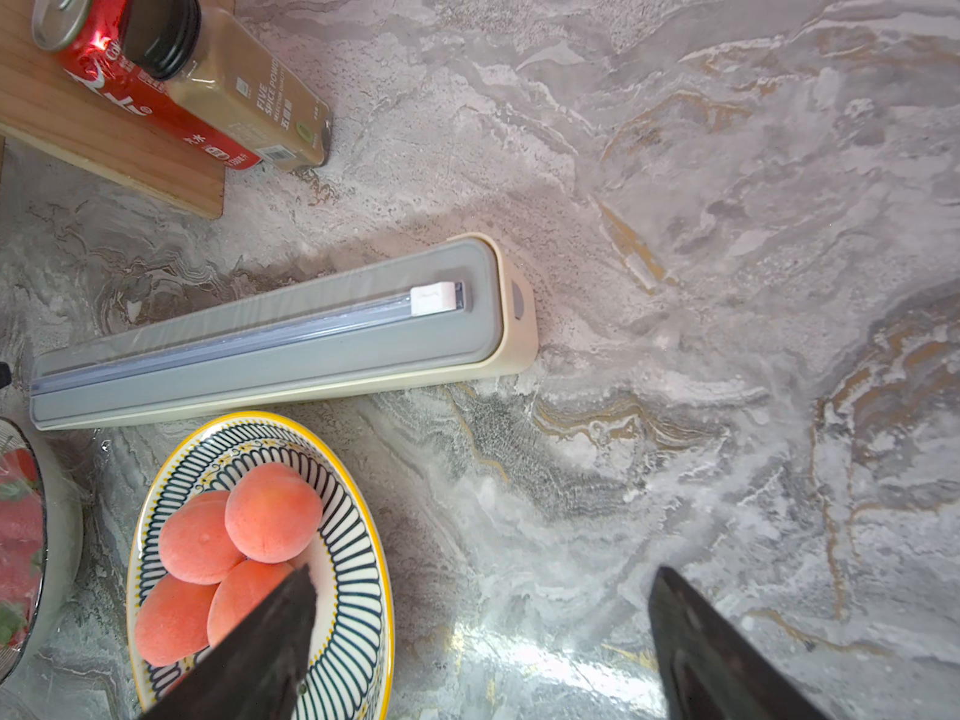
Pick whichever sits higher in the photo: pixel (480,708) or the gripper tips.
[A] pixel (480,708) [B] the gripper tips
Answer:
B
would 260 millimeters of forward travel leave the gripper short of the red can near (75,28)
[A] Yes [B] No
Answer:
B
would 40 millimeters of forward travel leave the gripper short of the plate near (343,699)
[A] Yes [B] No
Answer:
A
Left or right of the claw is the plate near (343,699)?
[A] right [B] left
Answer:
B
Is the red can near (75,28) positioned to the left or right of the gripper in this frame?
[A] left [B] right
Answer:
A
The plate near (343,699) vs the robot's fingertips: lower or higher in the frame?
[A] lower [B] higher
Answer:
A
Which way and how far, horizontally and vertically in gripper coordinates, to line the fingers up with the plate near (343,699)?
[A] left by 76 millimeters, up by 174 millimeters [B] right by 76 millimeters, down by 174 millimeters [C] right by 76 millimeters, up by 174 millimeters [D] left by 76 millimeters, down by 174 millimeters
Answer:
D
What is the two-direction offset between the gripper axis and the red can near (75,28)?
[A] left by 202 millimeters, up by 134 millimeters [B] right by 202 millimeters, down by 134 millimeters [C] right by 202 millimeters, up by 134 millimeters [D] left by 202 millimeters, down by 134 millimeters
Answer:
A
